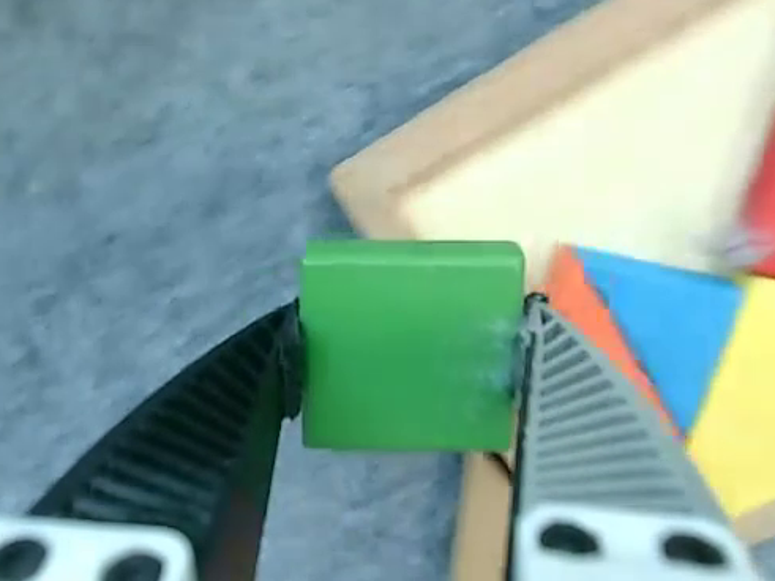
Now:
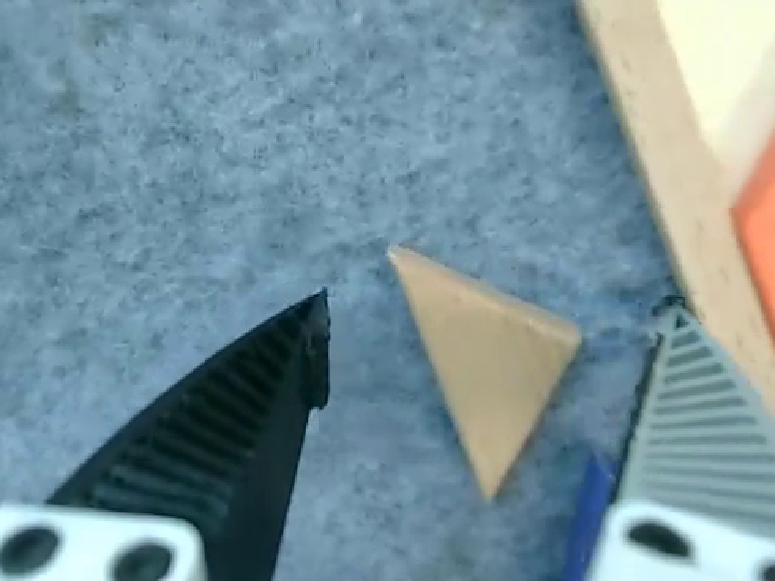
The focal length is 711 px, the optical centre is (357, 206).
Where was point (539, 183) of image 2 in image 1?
hidden
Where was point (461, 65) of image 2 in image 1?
hidden
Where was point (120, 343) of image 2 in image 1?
hidden
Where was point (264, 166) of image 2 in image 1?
hidden
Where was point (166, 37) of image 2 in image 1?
[98, 300]
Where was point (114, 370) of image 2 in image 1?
hidden
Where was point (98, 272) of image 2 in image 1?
hidden
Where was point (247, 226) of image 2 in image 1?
hidden
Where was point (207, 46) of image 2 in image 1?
[129, 304]
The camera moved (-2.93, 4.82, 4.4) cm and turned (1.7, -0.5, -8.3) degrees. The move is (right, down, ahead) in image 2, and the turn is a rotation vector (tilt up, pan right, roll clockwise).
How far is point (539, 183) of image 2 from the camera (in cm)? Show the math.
Same point in image 1: hidden, so can't triangulate
Depth ≈ 12.0 cm
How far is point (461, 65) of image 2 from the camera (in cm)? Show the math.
Same point in image 1: hidden, so can't triangulate
Depth ≈ 11.9 cm
